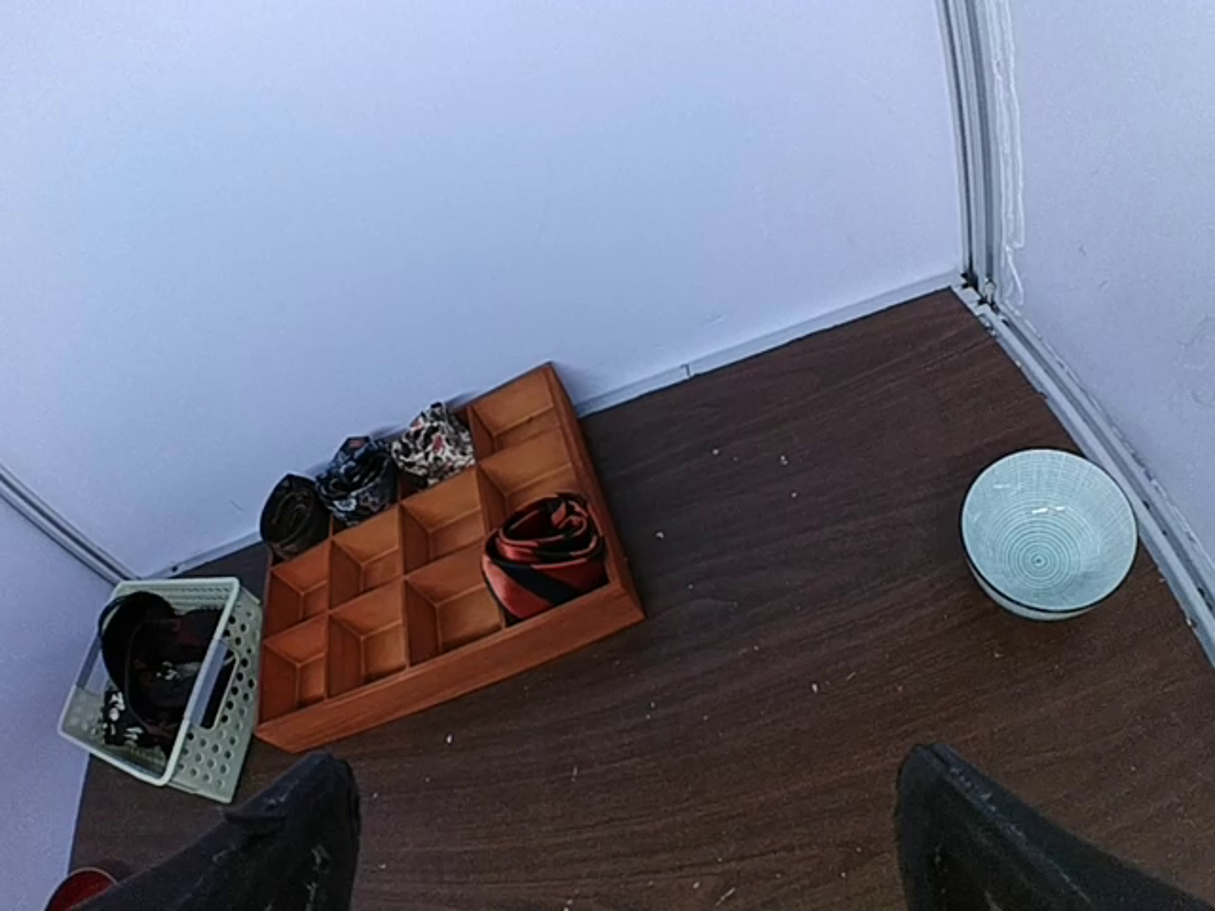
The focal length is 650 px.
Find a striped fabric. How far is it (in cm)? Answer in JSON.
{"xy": [542, 560], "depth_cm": 41.0}
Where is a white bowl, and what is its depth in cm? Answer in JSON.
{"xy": [1048, 520], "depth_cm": 34.9}
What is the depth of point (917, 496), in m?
0.426
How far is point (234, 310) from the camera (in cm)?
52.5
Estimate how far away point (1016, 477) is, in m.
0.350
